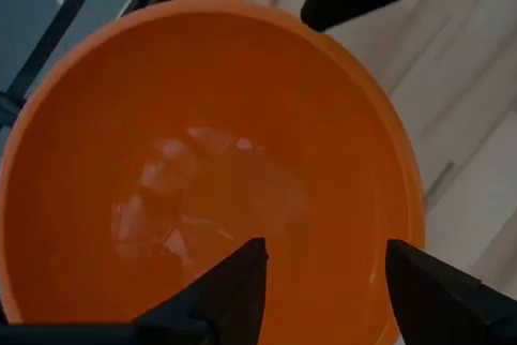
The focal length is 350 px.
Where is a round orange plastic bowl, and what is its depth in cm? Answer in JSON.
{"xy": [208, 135], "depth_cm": 23.0}
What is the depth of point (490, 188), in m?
0.23
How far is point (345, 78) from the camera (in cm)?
16.9
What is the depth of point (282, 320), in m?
0.20
